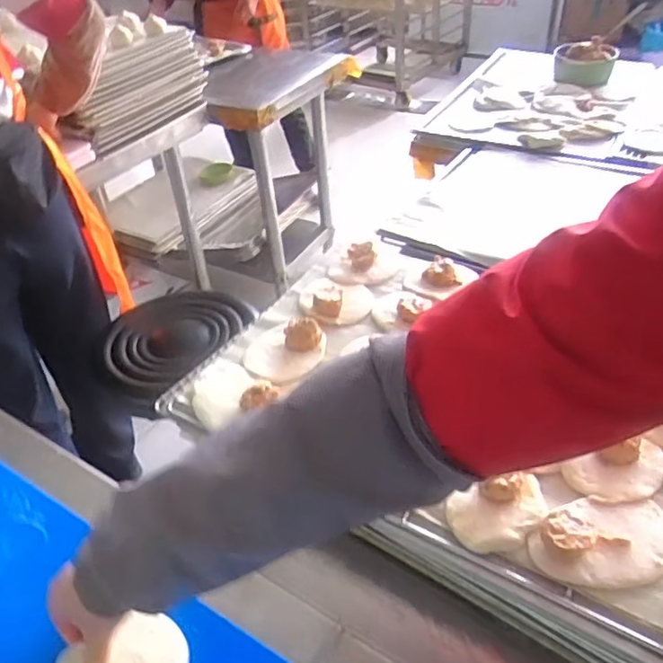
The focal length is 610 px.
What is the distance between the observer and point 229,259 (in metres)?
2.192

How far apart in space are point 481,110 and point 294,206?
1091 millimetres

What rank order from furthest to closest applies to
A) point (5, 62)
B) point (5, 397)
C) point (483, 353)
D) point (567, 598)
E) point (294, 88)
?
point (294, 88) > point (5, 397) > point (5, 62) > point (567, 598) > point (483, 353)

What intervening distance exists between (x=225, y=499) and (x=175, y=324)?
32.71 inches

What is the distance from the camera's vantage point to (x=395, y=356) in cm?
37.2

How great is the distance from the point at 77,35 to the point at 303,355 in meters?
0.819

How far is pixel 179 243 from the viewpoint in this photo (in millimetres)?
2175

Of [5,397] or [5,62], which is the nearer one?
[5,62]

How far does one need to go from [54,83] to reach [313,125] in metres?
1.588

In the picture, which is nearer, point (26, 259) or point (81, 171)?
point (26, 259)

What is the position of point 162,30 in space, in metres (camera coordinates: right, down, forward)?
(-0.429, -0.761, 1.538)

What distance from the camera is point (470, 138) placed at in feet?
4.210

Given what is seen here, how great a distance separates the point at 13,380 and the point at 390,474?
101.3 cm

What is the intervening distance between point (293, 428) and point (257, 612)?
0.256 metres

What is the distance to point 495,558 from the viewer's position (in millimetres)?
529

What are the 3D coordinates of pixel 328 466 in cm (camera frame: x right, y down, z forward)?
(-0.2, 8.2, 37.0)

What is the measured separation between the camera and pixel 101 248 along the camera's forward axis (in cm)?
124.2

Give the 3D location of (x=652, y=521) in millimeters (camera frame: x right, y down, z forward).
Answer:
(284, 168, 536)

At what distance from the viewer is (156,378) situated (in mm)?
1043

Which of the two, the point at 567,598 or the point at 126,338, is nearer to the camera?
the point at 567,598

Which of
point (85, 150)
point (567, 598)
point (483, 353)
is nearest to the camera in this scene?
point (483, 353)

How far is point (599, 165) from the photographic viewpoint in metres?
1.157

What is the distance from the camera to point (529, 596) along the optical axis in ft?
1.679
